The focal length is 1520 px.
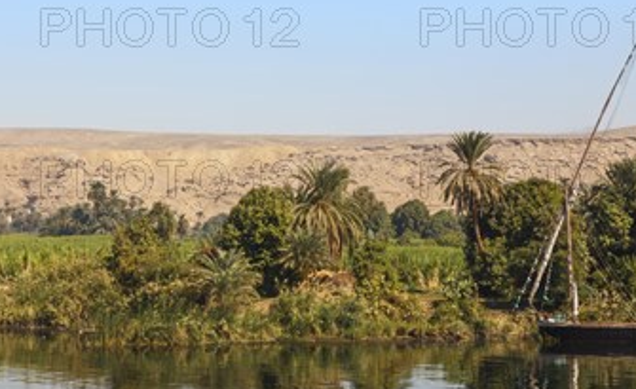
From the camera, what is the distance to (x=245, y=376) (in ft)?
245

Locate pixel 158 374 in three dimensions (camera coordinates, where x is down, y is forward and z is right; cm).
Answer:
(902, 7543, -796)

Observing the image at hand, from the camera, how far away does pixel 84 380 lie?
7230cm

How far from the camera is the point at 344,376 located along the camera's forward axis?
2982 inches

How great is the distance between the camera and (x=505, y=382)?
246 feet

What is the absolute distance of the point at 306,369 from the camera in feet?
259

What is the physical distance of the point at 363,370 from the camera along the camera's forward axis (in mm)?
78628

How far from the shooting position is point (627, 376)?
79328mm

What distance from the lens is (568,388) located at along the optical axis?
242 feet

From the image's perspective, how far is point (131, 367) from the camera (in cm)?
7883

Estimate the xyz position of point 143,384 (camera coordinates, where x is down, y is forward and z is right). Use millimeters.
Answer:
(8999, 71472, -8267)
